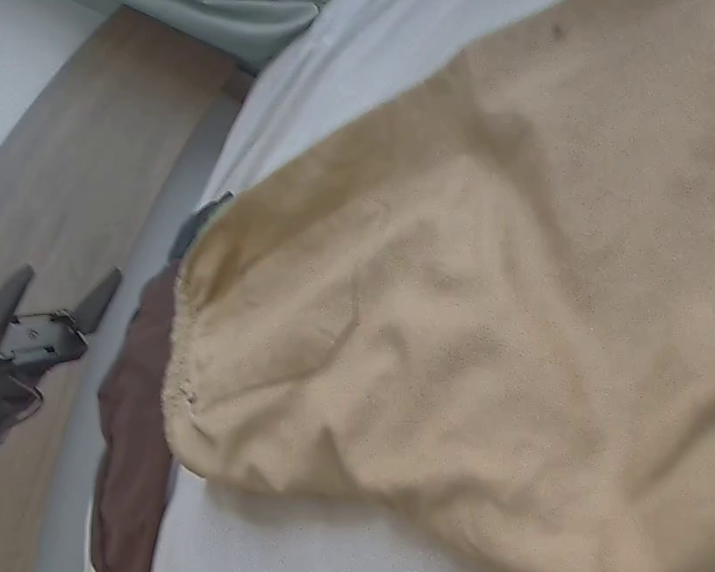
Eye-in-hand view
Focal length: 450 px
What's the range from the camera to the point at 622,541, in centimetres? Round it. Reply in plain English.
In camera coordinates, the point at 622,541 has a depth of 8 centimetres.
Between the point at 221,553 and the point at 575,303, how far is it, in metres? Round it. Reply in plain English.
Taking depth into account, the point at 575,303 and the point at 221,553 are 0.27 metres apart.
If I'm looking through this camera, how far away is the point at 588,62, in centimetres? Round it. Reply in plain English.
The camera sees the point at 588,62 at a depth of 18 centimetres.
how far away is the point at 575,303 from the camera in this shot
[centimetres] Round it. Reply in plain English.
The distance between the lens and the point at 575,303 is 14 centimetres.
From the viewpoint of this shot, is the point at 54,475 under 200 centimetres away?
Yes
